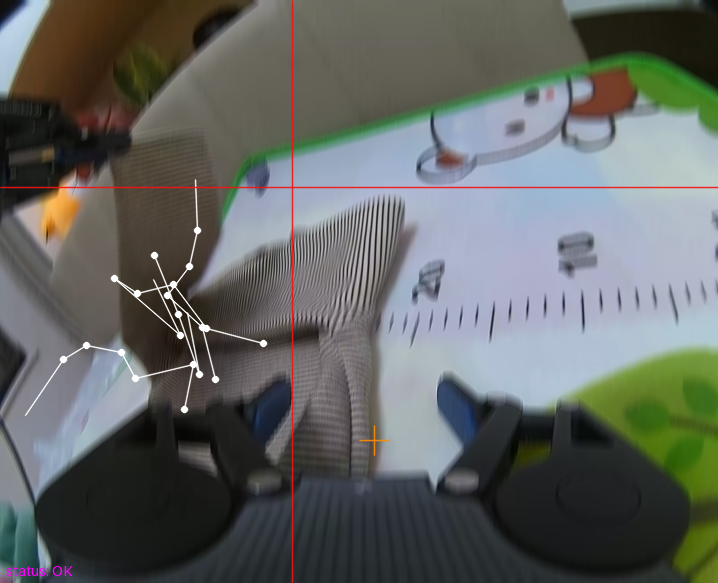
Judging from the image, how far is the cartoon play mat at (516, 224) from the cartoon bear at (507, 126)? Just about 146 millimeters.
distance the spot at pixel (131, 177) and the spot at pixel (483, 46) Around 388 millimeters.
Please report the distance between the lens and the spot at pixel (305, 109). Approximately 383 millimeters.
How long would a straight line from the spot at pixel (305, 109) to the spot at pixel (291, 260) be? Estimated: 254 millimeters.
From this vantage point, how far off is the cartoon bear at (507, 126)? Roughly 259 millimeters.
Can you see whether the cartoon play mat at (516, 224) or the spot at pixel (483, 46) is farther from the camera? That would be the spot at pixel (483, 46).
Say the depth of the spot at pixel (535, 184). Around 202 millimeters.
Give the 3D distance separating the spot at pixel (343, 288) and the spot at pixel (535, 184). They're about 153 millimeters apart.
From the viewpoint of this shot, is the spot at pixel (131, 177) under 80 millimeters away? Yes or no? No
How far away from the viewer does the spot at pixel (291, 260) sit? Somewhere near 265 millimeters.
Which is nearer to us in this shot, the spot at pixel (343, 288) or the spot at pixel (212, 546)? The nearer one is the spot at pixel (212, 546).
